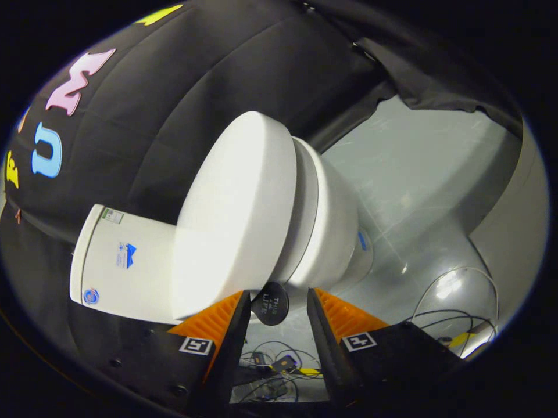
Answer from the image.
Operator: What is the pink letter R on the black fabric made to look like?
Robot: The pink letter is an M, not an R.
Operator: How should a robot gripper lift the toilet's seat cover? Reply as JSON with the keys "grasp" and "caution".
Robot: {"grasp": "Hook a finger under the free front edge of the cover and swing it up on its hinge toward the tank", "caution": "Move slowly and avoid knocking the hard surfaces of the bowl or tank"}
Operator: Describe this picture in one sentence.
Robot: A wide-angle view past a black and orange gripper shows a white toilet on a shiny grey floor, in front of black fabric with colourful letters on it, with some cables lying nearby.
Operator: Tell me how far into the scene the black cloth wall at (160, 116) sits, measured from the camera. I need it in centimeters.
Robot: around 47.9 centimeters
